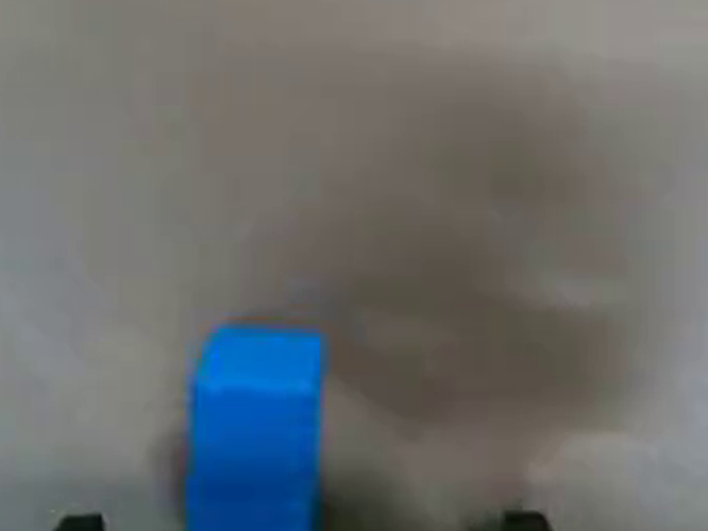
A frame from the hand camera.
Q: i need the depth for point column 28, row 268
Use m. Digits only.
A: 0.146
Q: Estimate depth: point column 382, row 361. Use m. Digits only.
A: 0.144
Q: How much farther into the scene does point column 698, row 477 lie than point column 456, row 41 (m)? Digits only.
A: 0.020
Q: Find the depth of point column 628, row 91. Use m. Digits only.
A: 0.124
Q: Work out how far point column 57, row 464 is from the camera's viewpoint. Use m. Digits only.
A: 0.159
